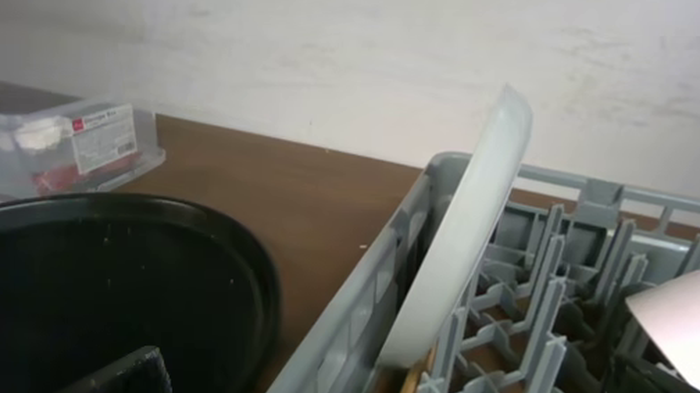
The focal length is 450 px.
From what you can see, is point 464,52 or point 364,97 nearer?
point 464,52

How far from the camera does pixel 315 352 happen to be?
0.201m

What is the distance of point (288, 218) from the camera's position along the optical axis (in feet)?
1.649

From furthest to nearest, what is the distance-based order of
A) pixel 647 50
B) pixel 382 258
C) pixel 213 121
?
pixel 213 121 > pixel 647 50 > pixel 382 258

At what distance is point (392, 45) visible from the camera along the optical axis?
596mm

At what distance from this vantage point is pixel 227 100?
0.735 m

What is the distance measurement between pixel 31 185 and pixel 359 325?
1.258 feet

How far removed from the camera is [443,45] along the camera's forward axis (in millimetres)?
571

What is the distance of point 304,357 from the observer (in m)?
0.196

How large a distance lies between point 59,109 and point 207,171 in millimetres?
180

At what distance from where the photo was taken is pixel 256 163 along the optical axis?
637 millimetres

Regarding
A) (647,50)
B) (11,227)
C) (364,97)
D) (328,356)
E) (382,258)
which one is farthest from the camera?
(364,97)

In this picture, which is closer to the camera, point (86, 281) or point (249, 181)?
point (86, 281)

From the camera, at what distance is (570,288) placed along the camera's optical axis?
38.7 cm

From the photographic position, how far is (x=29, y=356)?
12.43 inches

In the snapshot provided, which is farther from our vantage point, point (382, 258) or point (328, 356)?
point (382, 258)

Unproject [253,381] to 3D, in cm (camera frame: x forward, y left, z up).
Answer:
(28.8, 6.1, -11.8)

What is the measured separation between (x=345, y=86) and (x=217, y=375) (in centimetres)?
44.7

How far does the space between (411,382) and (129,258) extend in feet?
0.927

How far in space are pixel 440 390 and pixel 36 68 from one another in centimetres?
95.1

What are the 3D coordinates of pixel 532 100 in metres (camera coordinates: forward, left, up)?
(0.553, -0.229, 0.120)

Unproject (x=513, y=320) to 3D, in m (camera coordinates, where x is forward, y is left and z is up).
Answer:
(0.353, -0.132, -0.100)

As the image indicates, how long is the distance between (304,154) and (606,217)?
416 millimetres
